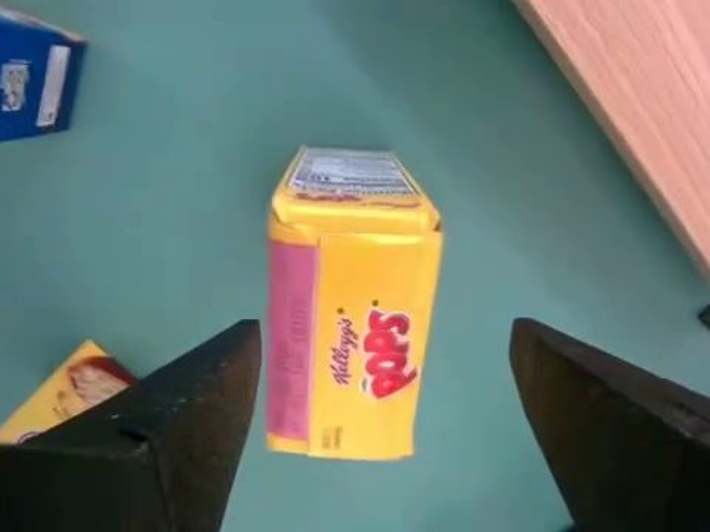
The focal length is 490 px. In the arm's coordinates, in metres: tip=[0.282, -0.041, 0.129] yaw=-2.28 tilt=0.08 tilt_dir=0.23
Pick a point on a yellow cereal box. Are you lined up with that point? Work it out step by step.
Yellow cereal box: at (357, 238)
Spot straight below the gripper: (397, 328)
Error right in the picture ≈ -0.010 m
Error up in the picture ≈ 0.022 m
Picture right, in the arm's axes = (cos(yaw), sin(yaw)) = (cos(-2.28), sin(-2.28)) = (-0.651, -0.759)
Picture up, in the arm's axes = (-sin(yaw), cos(yaw)) = (0.759, -0.651)
Move = error right × picture right + error up × picture up = -0.010 × (-0.651, -0.759) + 0.022 × (0.759, -0.651) = (0.023, -0.007) m
New position = tip + move = (0.282, -0.041) + (0.023, -0.007) = (0.305, -0.048) m
Distance to move = √(0.023² + (-0.007)²) = 0.024 m
Lined up (within 0.02 m)? 0.024 ≥ 0.02, so no
